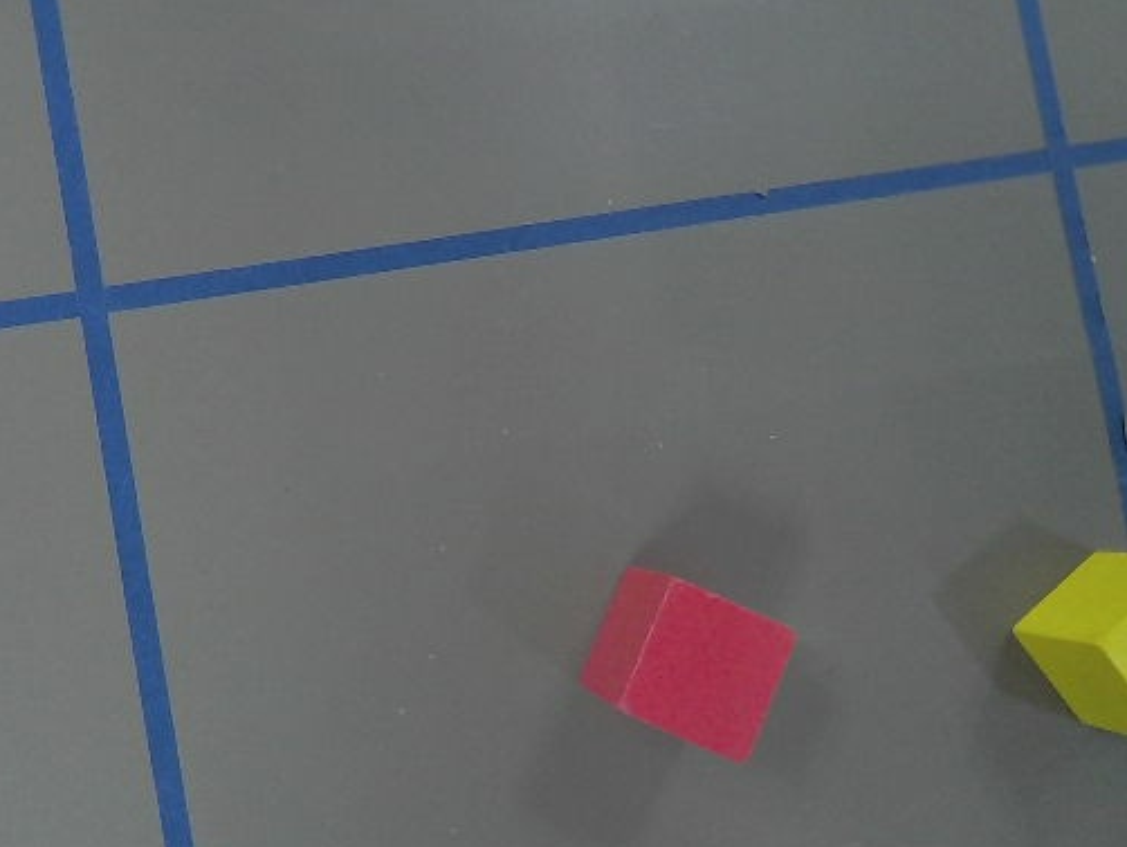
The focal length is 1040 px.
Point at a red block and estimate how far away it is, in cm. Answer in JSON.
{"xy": [688, 661], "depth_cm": 35.7}
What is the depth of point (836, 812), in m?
0.412
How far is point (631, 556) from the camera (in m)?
0.408
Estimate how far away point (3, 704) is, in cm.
38.0
